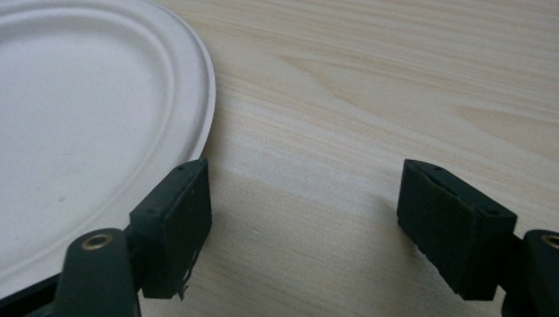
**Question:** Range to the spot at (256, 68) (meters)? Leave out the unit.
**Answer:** 0.142

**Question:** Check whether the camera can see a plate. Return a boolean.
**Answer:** True

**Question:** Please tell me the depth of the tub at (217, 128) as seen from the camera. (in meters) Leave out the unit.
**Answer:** Not in the image.

